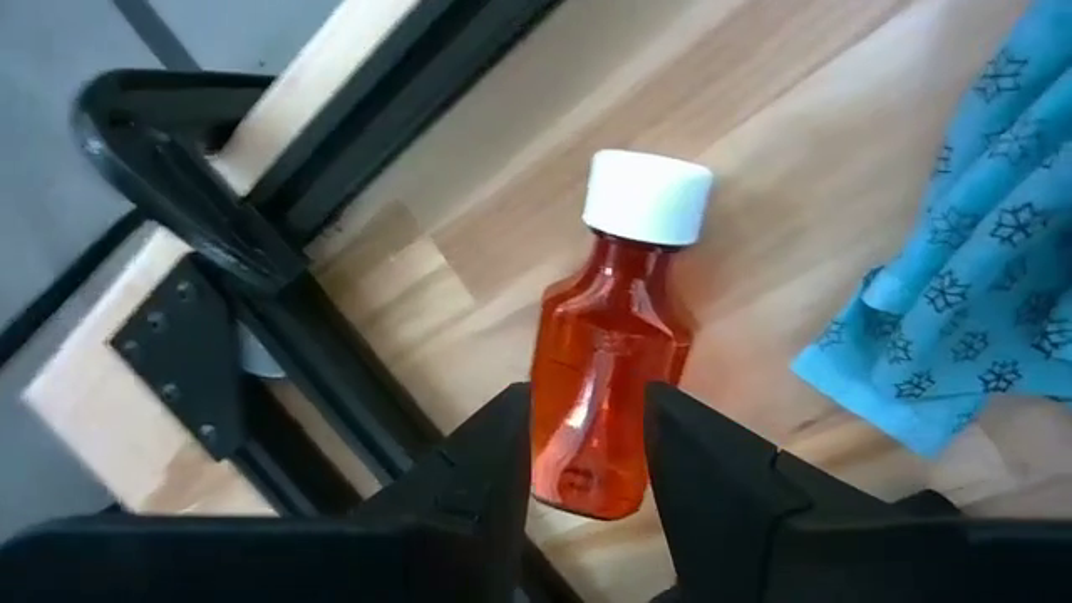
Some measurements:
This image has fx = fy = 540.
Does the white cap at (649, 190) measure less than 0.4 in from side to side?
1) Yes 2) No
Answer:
2
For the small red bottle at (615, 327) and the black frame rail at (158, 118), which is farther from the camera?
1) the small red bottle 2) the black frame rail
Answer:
2
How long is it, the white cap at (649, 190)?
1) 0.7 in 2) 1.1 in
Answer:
2
